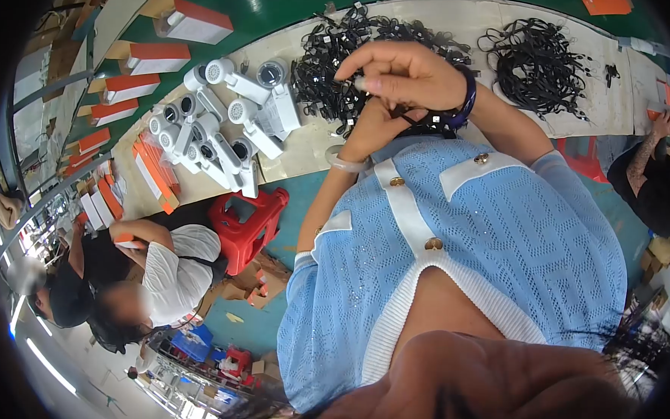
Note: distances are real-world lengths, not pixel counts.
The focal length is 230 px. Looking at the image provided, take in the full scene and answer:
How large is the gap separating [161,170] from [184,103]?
245 mm

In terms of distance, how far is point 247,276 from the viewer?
5.860ft

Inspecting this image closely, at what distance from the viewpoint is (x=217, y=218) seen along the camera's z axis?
1104 millimetres

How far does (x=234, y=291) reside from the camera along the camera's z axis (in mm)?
1929

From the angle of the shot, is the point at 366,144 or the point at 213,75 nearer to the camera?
the point at 366,144

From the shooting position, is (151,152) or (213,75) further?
(151,152)

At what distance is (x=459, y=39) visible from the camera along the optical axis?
33.2 cm

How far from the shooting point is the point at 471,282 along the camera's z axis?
0.499 ft

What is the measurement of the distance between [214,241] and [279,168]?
644 millimetres

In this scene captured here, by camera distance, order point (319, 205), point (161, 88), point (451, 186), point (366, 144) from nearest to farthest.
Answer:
1. point (451, 186)
2. point (366, 144)
3. point (319, 205)
4. point (161, 88)

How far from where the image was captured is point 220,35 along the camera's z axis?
0.385 metres

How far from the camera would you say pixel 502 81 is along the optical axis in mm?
347

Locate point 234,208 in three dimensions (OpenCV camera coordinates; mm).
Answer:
(-700, -4, 1527)

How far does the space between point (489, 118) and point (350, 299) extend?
0.814ft

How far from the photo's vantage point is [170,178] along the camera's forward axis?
592 mm

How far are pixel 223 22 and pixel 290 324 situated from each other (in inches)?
23.58

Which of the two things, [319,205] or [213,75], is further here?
[213,75]

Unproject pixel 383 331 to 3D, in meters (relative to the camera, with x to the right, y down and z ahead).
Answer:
(0.039, 0.100, 0.170)

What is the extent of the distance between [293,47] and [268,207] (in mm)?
951

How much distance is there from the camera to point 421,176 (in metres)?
0.240

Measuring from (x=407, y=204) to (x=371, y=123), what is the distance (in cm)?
14.5

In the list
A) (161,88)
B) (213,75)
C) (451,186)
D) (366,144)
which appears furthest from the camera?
(161,88)

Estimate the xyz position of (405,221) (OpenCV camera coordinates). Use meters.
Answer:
(0.069, 0.012, 0.221)
